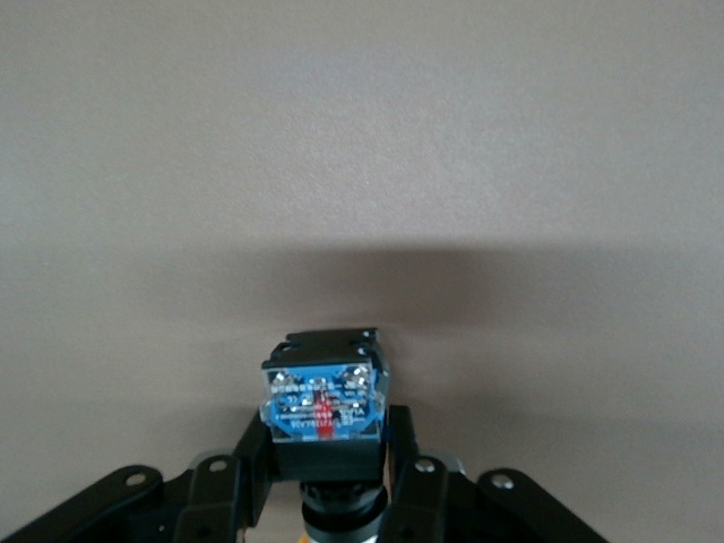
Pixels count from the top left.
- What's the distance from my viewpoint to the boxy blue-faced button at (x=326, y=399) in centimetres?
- around 13.1 cm
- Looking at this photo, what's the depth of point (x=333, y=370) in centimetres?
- around 13.1 cm
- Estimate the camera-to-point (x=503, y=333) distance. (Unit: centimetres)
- around 15.5 cm
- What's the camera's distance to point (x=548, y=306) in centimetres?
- around 15.2 cm
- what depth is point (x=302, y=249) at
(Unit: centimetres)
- around 15.9 cm
